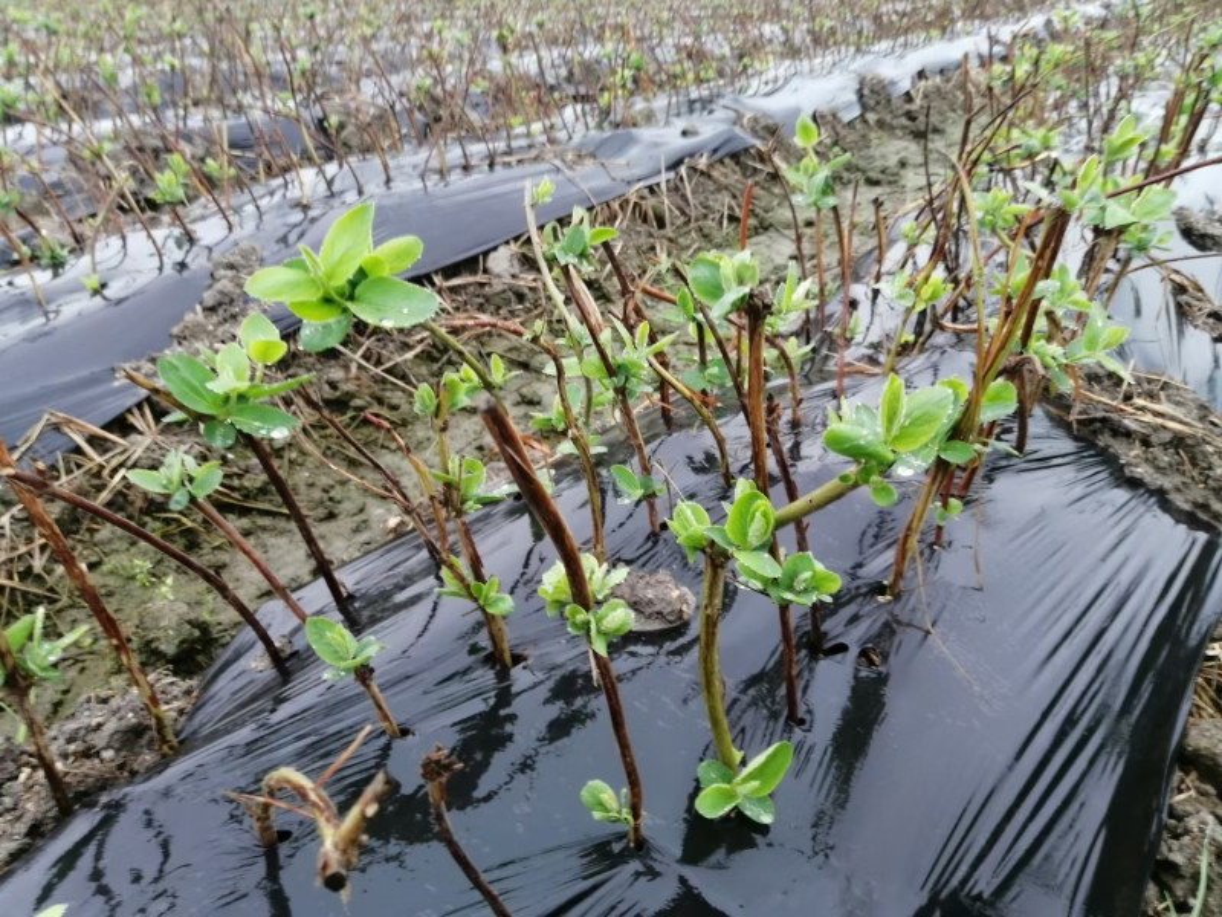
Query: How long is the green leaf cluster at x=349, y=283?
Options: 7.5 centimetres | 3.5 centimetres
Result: 7.5 centimetres
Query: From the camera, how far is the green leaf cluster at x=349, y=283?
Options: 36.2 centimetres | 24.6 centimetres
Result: 36.2 centimetres
